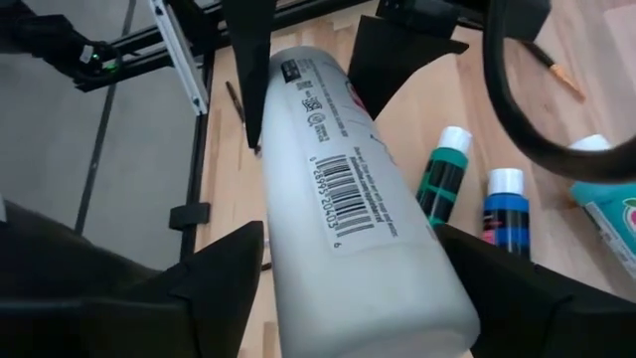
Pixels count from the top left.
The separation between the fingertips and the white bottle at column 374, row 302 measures 0.045 m.
